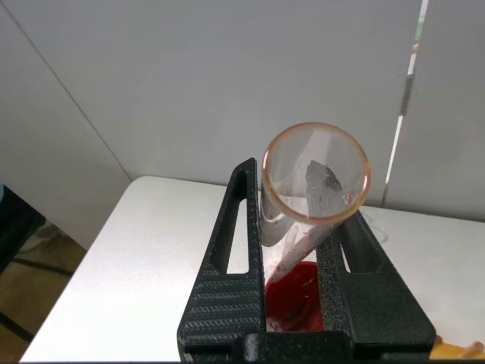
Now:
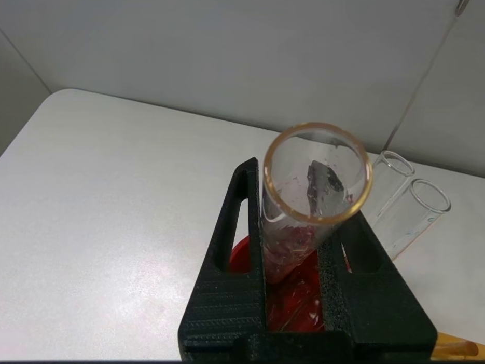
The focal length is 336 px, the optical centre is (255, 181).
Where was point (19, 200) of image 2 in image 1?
[116, 260]
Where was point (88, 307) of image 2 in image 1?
[169, 334]
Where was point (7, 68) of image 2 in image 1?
[102, 165]
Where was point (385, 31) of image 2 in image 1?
[359, 128]
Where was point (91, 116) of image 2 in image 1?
[161, 195]
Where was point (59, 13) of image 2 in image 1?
[145, 131]
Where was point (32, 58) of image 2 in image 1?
[121, 158]
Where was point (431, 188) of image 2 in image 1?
[423, 231]
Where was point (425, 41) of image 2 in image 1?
[387, 131]
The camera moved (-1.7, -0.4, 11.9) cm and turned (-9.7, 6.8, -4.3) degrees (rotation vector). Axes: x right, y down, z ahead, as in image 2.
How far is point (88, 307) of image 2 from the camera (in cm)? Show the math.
Match in image 1: (169, 334)
Lens distortion: small
Corrected for the turn = (169, 334) rotated by (9.7, -6.8, 4.3) degrees = (122, 266)
Disparity in y = 266 - 307 = -41 px
Pixels from centre = 266 - 181 = 85 px
Depth = (focal length * move down - pixels from centre * move ahead) / disparity = (336 * (-0.4) - 85 * 11.9) / (-41) = (-134.4 - 1011.5) / (-41) = -1145.9 / (-41) = 27.9 cm
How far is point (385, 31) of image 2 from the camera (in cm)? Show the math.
Match in image 1: (359, 128)
Lens distortion: small
Corrected for the turn = (359, 128) rotated by (9.7, -6.8, 4.3) degrees = (326, 77)
Disparity in x = 326 - 385 = -59 px
Pixels from centre = 326 - 255 = 71 px
Depth = (focal length * move right - pixels from centre * move ahead) / disparity = (336 * (-1.7) - 71 * 11.9) / (-59) = (-571.2 - 844.9) / (-59) = -1416.1 / (-59) = 24.0 cm
